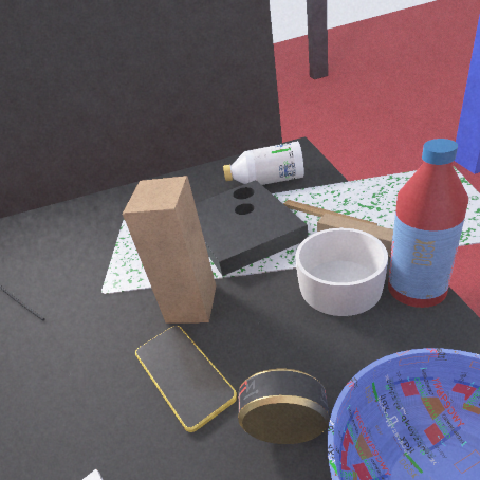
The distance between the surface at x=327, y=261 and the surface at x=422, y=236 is 6.4 inches.
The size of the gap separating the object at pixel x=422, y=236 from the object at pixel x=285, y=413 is 7.2 inches.
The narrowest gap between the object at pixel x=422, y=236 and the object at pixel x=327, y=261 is 0.2 inches.
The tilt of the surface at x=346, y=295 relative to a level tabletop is 89 deg.
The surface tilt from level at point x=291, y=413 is 90 deg.
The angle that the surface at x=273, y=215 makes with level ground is 0 deg.
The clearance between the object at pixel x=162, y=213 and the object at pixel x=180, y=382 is 0.4 inches.
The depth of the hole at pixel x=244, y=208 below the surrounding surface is 0.8 inches.
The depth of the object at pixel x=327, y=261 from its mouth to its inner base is 2.1 inches.
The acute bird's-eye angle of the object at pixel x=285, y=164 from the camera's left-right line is 5 deg.
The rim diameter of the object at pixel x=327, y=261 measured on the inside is 4.0 inches.
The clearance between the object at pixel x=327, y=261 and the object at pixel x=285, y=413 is 5.1 inches.
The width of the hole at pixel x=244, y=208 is 1.3 inches.
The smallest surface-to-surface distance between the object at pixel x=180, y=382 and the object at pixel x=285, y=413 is 1.1 inches.
